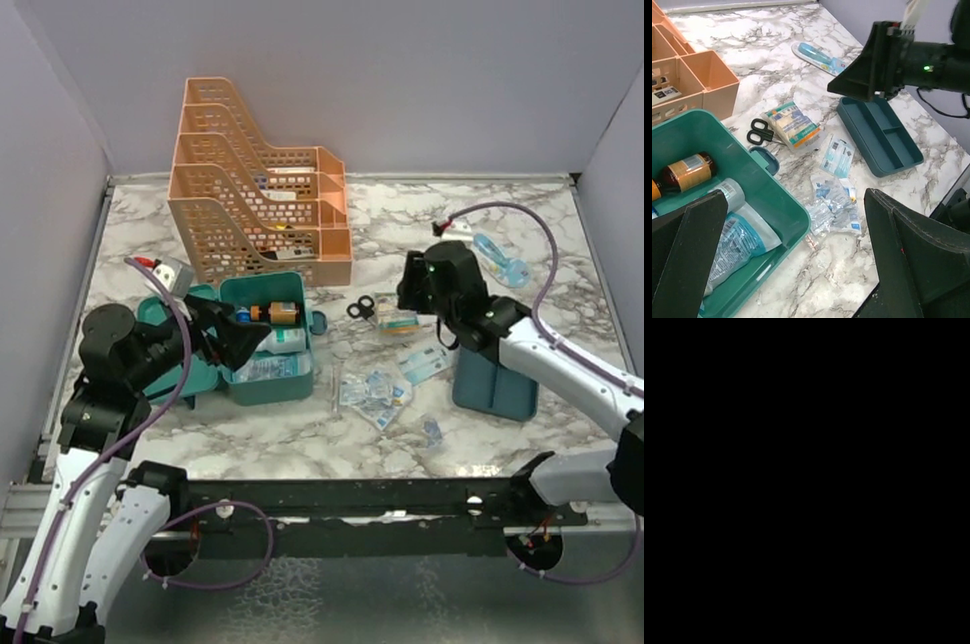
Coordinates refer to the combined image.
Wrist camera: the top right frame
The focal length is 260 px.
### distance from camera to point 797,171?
Looking through the camera, point 797,171 is about 496 millimeters away.

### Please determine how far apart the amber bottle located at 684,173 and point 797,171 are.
The direct distance between the amber bottle located at 684,173 and point 797,171 works out to 202 millimeters.

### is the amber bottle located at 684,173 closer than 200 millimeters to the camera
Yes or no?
No.

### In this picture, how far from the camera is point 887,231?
Along the camera's viewing axis, point 887,231 is 111 millimeters out.

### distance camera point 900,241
From where the picture was taken, point 900,241 is about 95 millimeters away.

